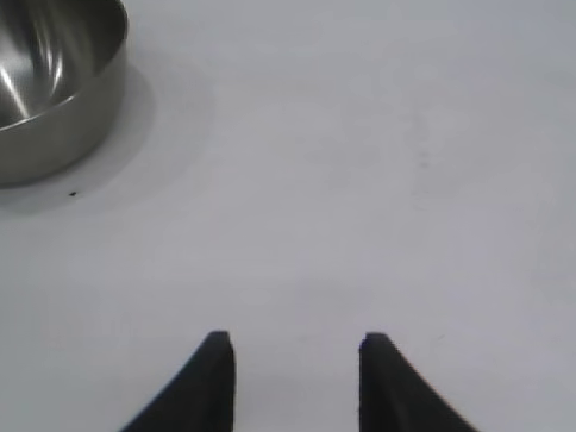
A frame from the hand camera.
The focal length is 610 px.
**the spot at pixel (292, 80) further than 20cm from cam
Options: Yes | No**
Yes

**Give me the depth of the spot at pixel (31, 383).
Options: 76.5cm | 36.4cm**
36.4cm

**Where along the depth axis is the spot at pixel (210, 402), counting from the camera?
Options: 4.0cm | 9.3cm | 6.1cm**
9.3cm

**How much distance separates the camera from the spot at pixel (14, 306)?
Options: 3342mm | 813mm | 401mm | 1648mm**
401mm

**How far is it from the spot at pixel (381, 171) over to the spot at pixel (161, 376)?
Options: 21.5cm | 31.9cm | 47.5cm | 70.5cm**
21.5cm

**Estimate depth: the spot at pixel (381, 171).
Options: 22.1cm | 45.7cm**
45.7cm

